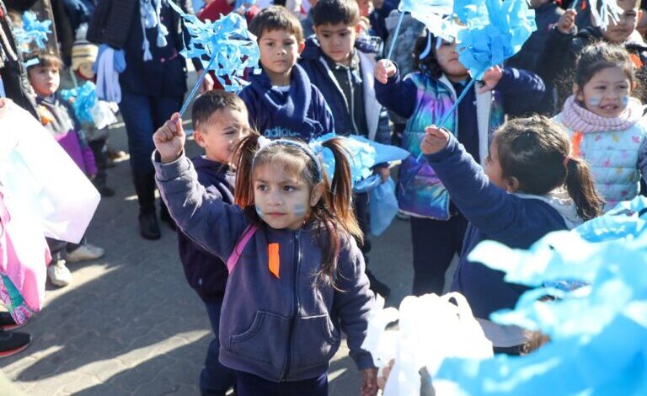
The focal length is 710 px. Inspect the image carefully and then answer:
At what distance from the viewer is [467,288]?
2.45m

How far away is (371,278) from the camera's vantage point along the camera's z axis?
13.7 ft

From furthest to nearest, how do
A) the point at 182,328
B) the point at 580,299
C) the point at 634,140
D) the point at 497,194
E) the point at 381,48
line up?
the point at 381,48 > the point at 182,328 > the point at 634,140 > the point at 497,194 > the point at 580,299

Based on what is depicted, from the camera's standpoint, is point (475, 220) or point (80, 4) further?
point (80, 4)

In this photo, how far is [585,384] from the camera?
0.96m

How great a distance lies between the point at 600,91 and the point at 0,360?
3.16 metres

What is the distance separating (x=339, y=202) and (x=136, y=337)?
1.82 meters

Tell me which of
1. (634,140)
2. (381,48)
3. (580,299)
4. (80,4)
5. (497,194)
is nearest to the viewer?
(580,299)

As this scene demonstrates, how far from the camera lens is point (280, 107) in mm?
3357

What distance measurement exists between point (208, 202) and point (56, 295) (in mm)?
2257

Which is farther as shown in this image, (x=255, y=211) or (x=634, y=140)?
(x=634, y=140)

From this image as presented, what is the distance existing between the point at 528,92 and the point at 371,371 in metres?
1.70

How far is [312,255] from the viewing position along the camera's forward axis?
2289 mm

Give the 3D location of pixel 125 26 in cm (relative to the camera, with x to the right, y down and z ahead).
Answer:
(-122, -106, 440)

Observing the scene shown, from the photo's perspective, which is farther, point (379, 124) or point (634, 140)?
point (379, 124)

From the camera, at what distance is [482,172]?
229cm

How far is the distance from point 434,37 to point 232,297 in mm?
1752

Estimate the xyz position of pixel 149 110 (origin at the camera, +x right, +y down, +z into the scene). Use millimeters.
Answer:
(-1140, -572, 4676)

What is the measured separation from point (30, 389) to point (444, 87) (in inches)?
95.1

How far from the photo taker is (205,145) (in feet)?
9.56

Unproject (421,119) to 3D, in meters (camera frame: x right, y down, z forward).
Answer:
(0.47, -0.38, 3.40)

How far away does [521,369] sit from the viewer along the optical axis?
1012mm

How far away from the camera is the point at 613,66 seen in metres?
3.16
